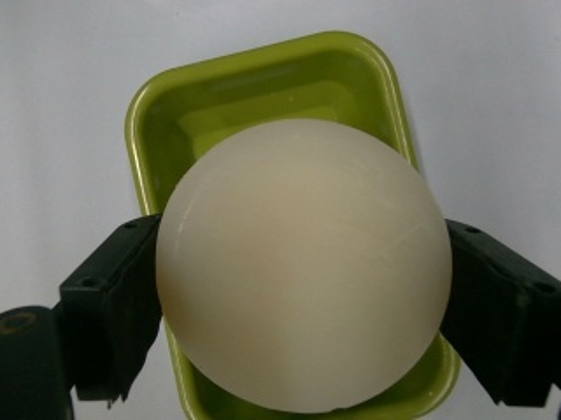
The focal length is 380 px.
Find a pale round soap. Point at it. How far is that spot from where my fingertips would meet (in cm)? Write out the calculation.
Where the fingertips would meet: pixel (287, 231), depth ≈ 11.2 cm
Pale round soap: pixel (305, 251), depth ≈ 7.4 cm
Ahead = object depth - fingertip depth = 7.4 - 11.2 = -3.8 cm
Right of the fingertips ≈ 0.1 cm
Down from the fingertips ≈ 0.1 cm
Straight-line distance = sqrt(ahead^2 + right^2 + down^2) = sqrt((-3.8)^2 + 0.1^2 + 0.1^2) = 3.8 cm
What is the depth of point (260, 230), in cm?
7.4
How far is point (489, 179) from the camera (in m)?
0.157
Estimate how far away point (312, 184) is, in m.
0.074
